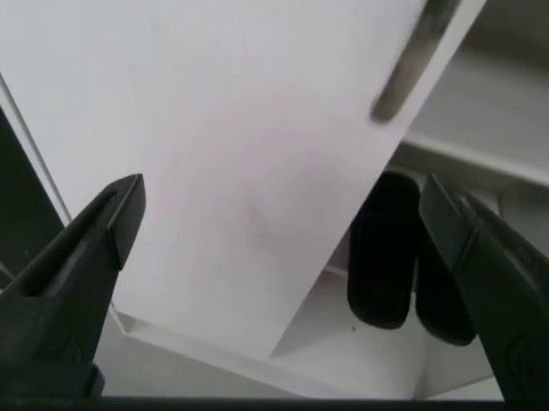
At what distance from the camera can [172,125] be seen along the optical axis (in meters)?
0.266

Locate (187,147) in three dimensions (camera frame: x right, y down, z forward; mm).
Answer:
(-66, -44, 279)

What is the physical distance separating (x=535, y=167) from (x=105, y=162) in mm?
346

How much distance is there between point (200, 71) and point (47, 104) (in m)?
0.144

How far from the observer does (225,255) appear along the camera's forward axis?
1.269ft

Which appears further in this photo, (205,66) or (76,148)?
(76,148)

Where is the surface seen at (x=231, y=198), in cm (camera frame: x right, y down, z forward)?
(-3.6, -0.6, 31.1)

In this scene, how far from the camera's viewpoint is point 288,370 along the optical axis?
56.2 centimetres

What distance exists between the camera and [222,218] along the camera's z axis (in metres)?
0.338

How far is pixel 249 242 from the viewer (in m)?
0.356

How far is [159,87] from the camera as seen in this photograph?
24.3 centimetres

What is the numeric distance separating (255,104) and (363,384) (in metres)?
0.483

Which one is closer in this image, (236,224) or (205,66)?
(205,66)

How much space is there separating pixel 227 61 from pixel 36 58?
0.472ft

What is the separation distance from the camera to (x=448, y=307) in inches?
15.65

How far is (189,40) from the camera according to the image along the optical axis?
0.211m

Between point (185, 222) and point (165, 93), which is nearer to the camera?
point (165, 93)
